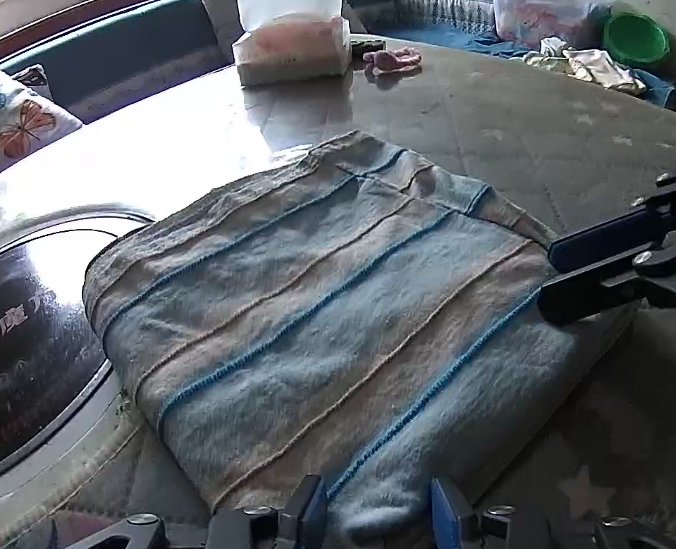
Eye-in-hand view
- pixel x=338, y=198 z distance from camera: 0.29 m
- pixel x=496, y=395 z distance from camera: 0.18 m
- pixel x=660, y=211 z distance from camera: 0.19 m
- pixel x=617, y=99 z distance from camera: 0.47 m
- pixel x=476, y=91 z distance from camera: 0.49 m
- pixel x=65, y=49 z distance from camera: 1.55 m
